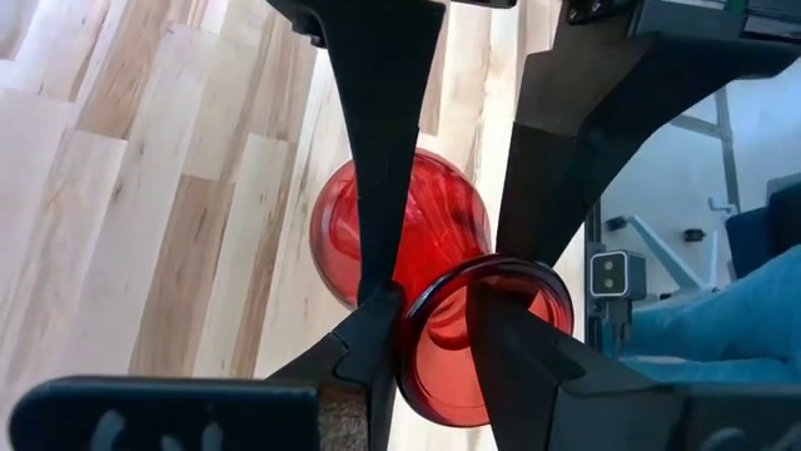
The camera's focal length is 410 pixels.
[request] Quick sanity check: is the red vase closer than 2 inches to the end effector tips?
(a) No
(b) Yes
[reply] (b)
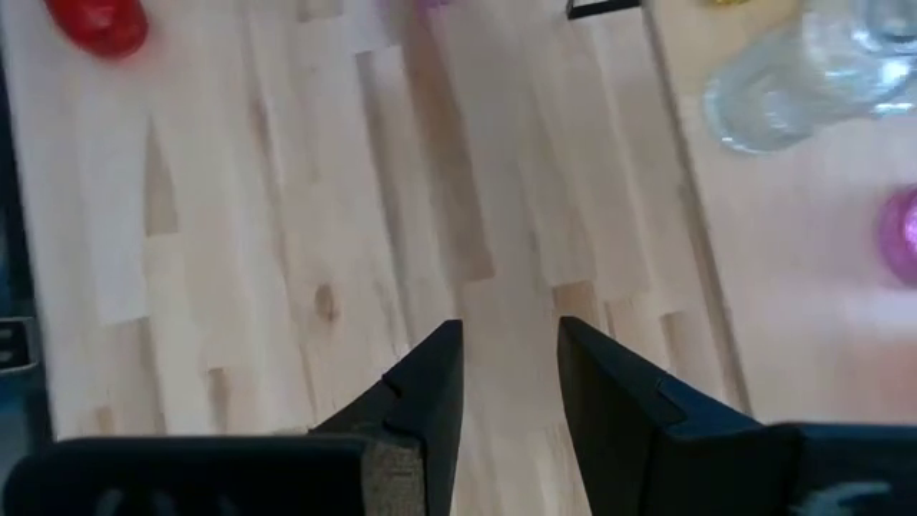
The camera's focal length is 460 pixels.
[request] Quick sanity check: is the ribbed pink vase closer than 5 inches to the end effector tips?
(a) Yes
(b) No
[reply] (b)
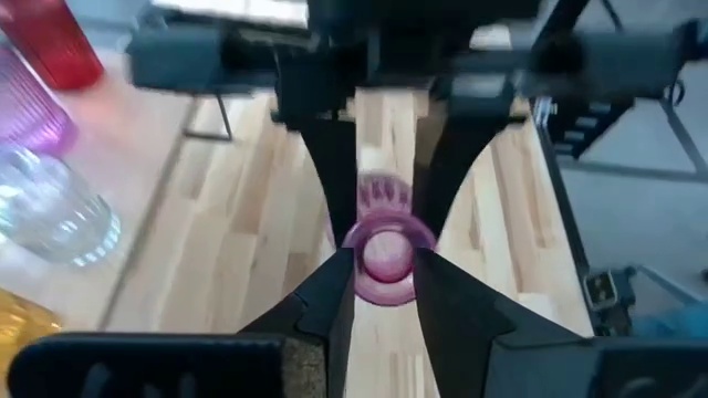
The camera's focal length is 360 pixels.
[request] Quick sanity check: is the pink vase at (x=38, y=127) closer than 30 inches to the end effector tips?
(a) Yes
(b) No
[reply] (a)
